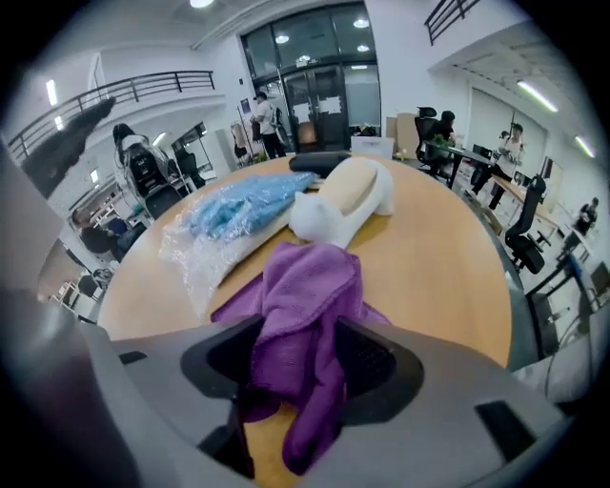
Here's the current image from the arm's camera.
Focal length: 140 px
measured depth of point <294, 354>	2.7 inches
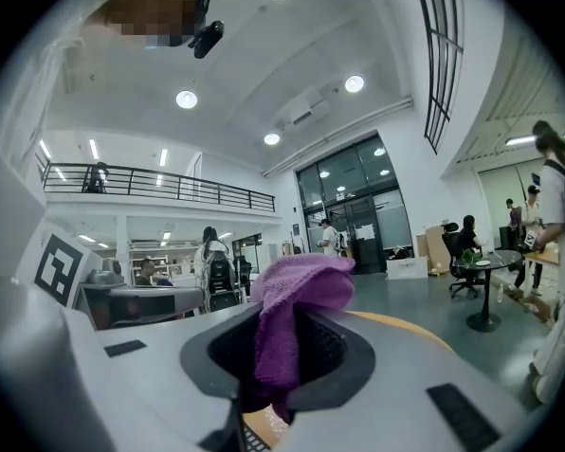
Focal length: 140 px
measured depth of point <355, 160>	166.7 inches
